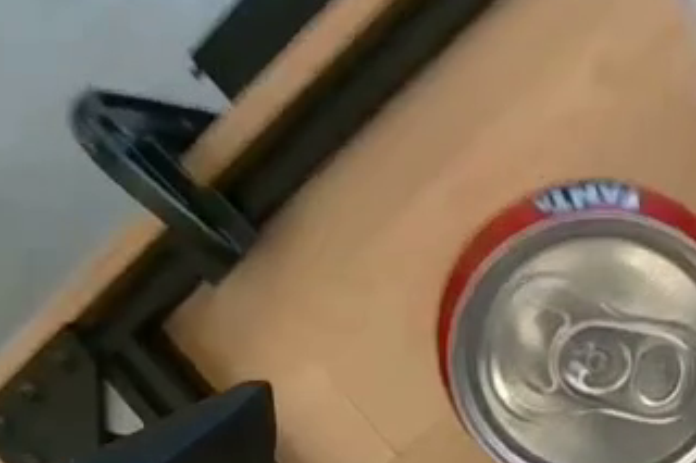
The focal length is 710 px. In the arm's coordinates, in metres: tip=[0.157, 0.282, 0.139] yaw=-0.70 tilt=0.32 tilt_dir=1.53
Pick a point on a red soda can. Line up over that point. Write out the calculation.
Red soda can: pixel (597, 342)
Where the gripper would land: (525, 387)
Gap right in the picture ≈ 0.014 m
Gap up in the picture ≈ 0.009 m
Picture right, in the arm's axes = (cos(yaw), sin(yaw)) = (cos(-0.70), sin(-0.70)) = (0.765, -0.644)
Picture up, in the arm's axes = (-sin(yaw), cos(yaw)) = (0.644, 0.765)
Move = gap right × picture right + gap up × picture up = 0.014 × (0.765, -0.644) + 0.009 × (0.644, 0.765) = (0.017, -0.002) m
Target = tip + move = (0.157, 0.282) + (0.017, -0.002) = (0.174, 0.280) m
Distance to move = √(0.017² + (-0.002)²) = 0.017 m
Lined up to begin with (within 0.02 m)? 0.017 < 0.02, so yes
